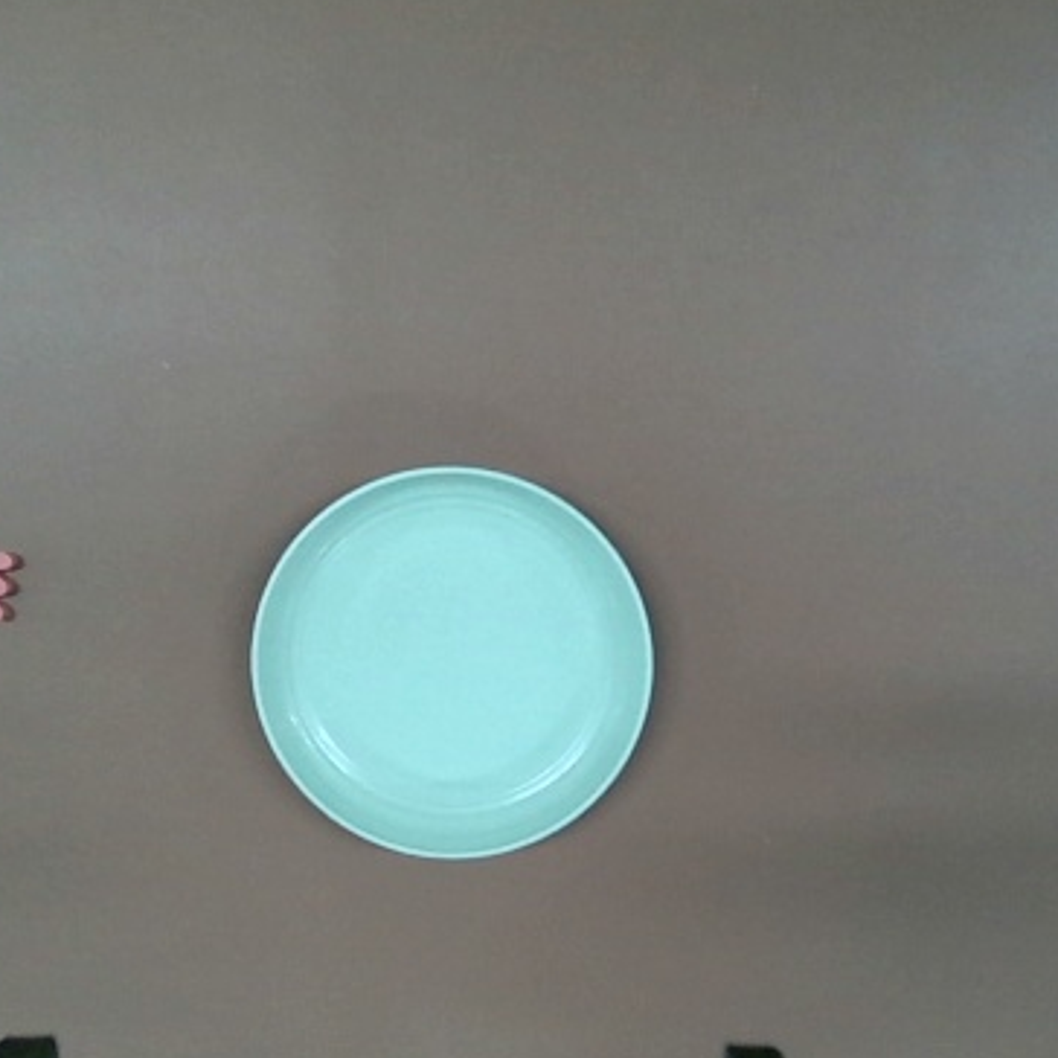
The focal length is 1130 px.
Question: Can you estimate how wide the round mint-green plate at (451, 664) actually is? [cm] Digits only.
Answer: 20.0

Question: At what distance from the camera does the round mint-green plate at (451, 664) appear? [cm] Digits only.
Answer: 57.7

